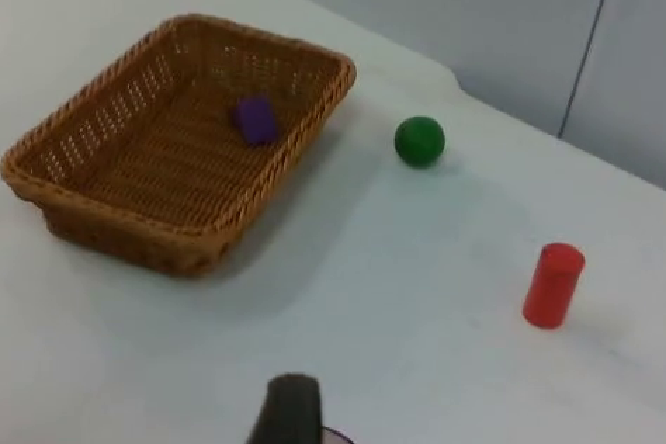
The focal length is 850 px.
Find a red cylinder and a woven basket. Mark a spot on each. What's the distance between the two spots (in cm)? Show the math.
Red cylinder: pixel (559, 264), depth ≈ 58.9 cm
Woven basket: pixel (142, 173), depth ≈ 73.4 cm
Difference across the image ≈ 31.7 cm
Depth difference = 73.4 - 58.9 = 14.5 cm
Distance = √(difference across the image² + depth difference²) = √(31.7² + 14.5²) = 34.9 cm
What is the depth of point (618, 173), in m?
0.778
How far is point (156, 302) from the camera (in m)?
0.627
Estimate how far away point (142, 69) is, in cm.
79.6
